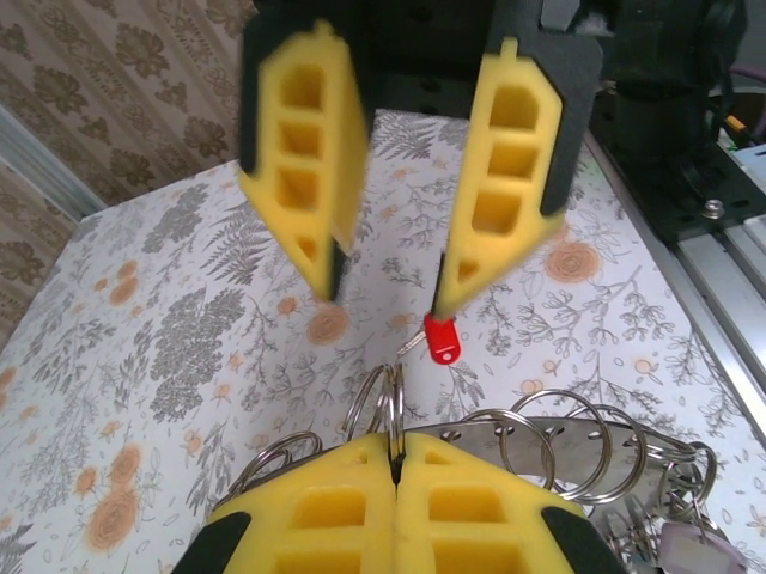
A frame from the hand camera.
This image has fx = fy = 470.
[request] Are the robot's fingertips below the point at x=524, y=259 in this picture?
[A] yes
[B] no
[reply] A
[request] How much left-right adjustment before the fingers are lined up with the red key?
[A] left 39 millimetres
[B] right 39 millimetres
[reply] B
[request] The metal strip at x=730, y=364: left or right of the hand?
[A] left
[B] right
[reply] B
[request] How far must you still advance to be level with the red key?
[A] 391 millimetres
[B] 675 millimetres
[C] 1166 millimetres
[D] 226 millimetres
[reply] D
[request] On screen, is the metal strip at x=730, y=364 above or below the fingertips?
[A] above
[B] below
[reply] A
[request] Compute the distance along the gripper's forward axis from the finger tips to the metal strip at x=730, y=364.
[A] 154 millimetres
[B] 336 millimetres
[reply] A
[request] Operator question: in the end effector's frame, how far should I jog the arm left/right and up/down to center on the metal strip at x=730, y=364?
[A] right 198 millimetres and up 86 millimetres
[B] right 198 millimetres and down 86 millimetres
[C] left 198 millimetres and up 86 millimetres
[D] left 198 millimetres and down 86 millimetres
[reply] B
